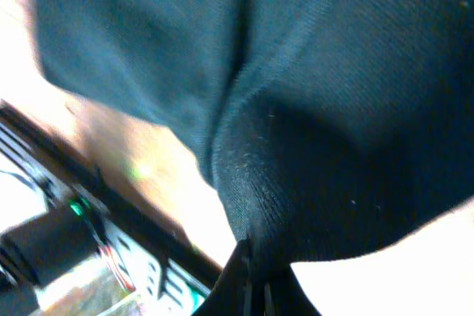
Teleop check — nudging the hand 20 mm forward, would it still be short of the black fabric at (351, 110)? Answer: yes
The black fabric at (351, 110) is the target. How far do I shift sideways and vertically to align? Answer: 42 mm right, then 37 mm up
